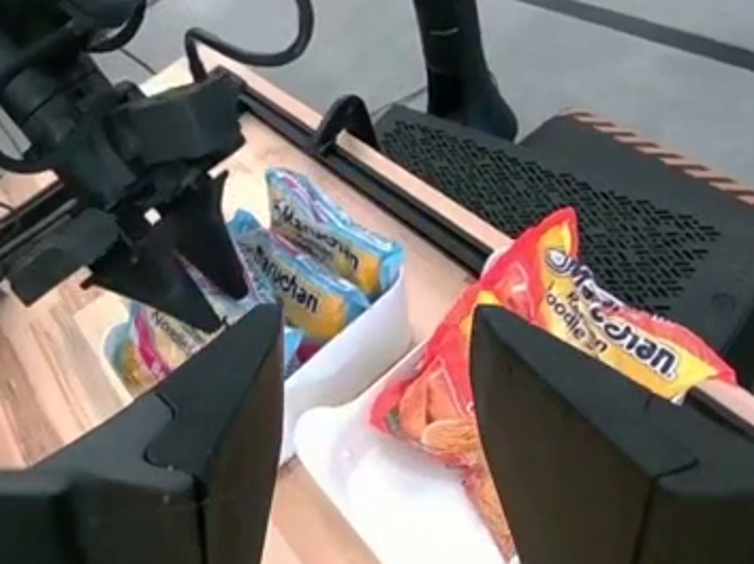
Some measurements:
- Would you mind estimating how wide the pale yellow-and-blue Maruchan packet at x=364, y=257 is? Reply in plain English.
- The width of the pale yellow-and-blue Maruchan packet at x=364, y=257 is 4 centimeters.
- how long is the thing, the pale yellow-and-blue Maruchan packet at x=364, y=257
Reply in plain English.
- From one end to the other, the pale yellow-and-blue Maruchan packet at x=364, y=257 is roughly 11 centimeters.
